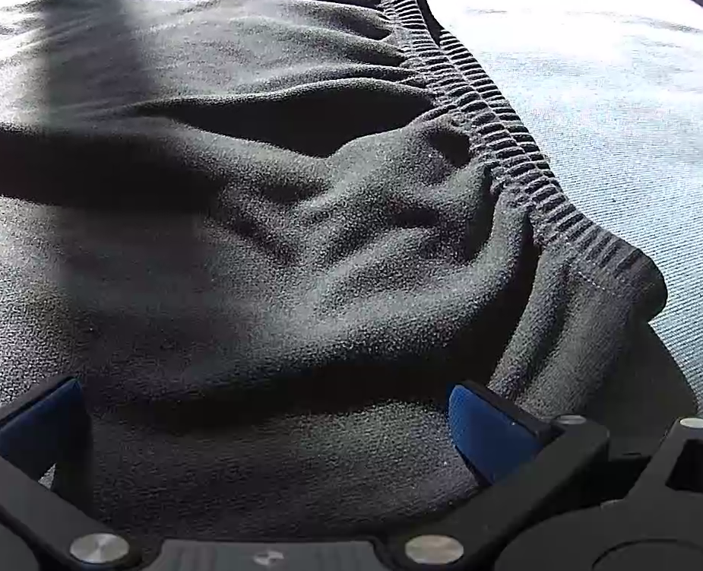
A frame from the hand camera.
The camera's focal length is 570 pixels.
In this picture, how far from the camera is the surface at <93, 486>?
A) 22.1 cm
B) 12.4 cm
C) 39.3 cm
B
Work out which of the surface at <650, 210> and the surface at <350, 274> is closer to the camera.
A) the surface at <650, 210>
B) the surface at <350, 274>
B
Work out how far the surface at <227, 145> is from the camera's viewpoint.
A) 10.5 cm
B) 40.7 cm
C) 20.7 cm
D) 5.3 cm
C
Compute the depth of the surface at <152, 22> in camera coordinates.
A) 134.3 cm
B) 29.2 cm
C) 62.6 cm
B
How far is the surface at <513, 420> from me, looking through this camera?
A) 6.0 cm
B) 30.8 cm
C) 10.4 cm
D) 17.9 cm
C
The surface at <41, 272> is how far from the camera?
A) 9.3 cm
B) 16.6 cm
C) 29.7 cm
B
